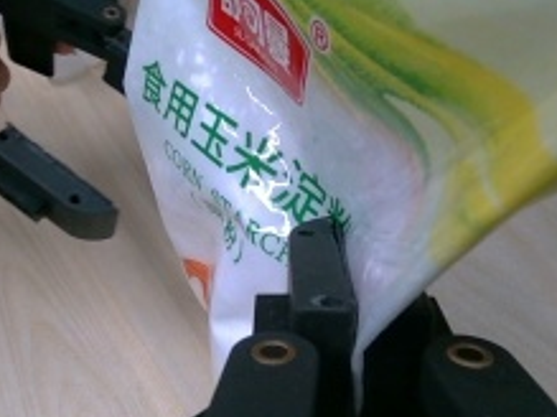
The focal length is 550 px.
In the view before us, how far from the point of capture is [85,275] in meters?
0.259

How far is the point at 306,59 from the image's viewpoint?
0.351 feet

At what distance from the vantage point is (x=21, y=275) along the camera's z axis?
0.269 m

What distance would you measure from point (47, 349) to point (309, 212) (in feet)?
0.571

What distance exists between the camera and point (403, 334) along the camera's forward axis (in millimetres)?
77

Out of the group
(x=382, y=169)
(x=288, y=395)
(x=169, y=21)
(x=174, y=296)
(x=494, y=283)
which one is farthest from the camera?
(x=174, y=296)

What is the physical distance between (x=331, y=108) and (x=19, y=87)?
1.062ft

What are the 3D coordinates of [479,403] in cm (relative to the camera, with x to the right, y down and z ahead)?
(2.2, 2.1, 6.0)

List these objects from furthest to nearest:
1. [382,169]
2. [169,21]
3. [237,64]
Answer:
1. [169,21]
2. [237,64]
3. [382,169]

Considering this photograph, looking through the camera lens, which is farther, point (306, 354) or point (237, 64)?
point (237, 64)

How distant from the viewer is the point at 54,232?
28.1 cm

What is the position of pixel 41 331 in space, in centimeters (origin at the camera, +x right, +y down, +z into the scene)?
(-10.6, 5.5, 24.6)

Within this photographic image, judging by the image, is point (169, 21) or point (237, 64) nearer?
point (237, 64)

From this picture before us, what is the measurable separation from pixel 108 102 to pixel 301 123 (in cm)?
24.4

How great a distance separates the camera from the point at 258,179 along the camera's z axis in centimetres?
12.9

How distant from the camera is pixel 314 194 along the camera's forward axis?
115 millimetres

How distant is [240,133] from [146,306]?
13.1 cm

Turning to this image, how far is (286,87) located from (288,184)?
0.021 meters

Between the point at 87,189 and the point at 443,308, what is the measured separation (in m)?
0.133

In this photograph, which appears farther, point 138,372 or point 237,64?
point 138,372

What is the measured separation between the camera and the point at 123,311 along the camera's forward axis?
0.795ft

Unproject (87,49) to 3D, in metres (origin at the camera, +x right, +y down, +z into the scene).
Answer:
(-0.067, -0.056, 0.197)

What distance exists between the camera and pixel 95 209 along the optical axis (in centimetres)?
15.7
